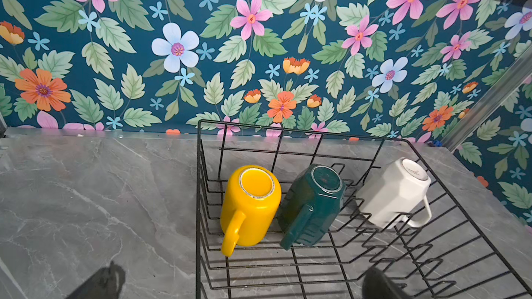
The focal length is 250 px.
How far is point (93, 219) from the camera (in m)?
0.401
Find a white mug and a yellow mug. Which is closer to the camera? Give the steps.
White mug: at (392, 191), depth ≈ 42.6 cm
Yellow mug: at (253, 195), depth ≈ 34.2 cm
Compare the depths: 34.2 < 42.6
Answer: yellow mug
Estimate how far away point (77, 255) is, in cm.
36.0
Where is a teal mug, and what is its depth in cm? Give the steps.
Position in the image: (310, 205)
Endpoints: (285, 248), (333, 168)
Apparent size = √((333 - 285)² + (248 - 168)²) = 93 px
Physical size ≈ 13.8 cm
Distance = focal length × physical size / apparent size = 250 × 13.8 / 93 = 37.1 cm
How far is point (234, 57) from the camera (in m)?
0.509
